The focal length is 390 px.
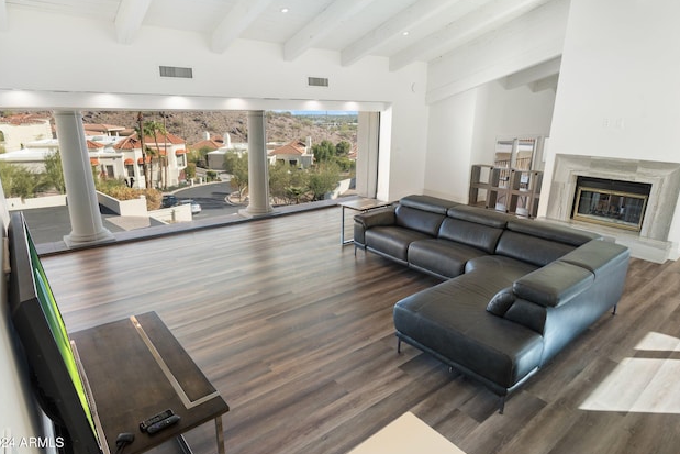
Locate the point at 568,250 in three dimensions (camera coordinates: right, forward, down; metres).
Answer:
(2.23, 3.86, 0.23)

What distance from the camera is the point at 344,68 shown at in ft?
24.4

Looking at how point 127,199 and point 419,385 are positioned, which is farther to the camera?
point 127,199

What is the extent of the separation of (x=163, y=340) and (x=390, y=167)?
6927 mm

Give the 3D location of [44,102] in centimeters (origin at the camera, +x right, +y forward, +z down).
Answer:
(-359, 474, -150)

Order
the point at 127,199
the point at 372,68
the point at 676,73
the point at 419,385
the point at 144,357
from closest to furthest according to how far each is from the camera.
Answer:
the point at 144,357 < the point at 419,385 < the point at 676,73 < the point at 127,199 < the point at 372,68

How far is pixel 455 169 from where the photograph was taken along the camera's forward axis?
354 inches

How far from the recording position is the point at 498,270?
3791 mm

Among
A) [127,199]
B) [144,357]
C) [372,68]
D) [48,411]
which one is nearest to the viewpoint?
[48,411]

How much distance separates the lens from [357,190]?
9.54 meters

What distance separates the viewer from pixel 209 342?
342 cm

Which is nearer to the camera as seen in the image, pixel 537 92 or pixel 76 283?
pixel 76 283

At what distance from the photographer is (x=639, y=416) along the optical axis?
2621 mm

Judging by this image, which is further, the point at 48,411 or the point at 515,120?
the point at 515,120

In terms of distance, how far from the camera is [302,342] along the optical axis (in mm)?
3436

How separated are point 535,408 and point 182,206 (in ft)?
19.7

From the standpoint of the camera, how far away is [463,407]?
8.83 feet

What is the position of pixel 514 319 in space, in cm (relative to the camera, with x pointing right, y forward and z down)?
(127, 286, 67)

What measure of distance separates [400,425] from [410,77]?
807 centimetres

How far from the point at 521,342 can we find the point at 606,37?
521 cm

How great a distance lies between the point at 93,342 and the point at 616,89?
682cm

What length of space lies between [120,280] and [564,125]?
6.72 meters

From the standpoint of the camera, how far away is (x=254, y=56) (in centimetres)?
622
